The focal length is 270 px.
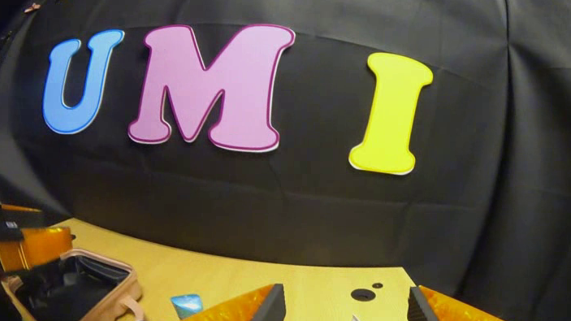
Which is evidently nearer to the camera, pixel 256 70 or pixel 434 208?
pixel 256 70

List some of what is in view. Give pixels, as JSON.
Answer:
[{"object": "suitcase", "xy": [69, 289]}]

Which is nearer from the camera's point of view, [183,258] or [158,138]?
[158,138]

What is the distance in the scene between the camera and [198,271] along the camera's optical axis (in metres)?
0.568

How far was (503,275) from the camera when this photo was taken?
0.467 m

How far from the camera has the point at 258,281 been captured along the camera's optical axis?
0.550 meters

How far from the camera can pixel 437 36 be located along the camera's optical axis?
540mm

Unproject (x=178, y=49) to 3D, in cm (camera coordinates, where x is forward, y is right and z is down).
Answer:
(51.3, -26.3, -28.6)

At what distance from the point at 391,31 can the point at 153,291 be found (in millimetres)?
885

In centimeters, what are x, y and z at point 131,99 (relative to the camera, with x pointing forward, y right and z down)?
(53.2, -38.1, -16.6)

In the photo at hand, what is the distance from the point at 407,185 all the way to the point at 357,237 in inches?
7.66

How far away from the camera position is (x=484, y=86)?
555 millimetres

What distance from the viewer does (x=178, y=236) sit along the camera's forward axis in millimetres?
645

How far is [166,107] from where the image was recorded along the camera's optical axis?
537mm

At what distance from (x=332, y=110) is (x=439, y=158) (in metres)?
0.307

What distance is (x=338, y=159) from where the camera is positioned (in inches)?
22.23

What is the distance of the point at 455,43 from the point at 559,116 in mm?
394
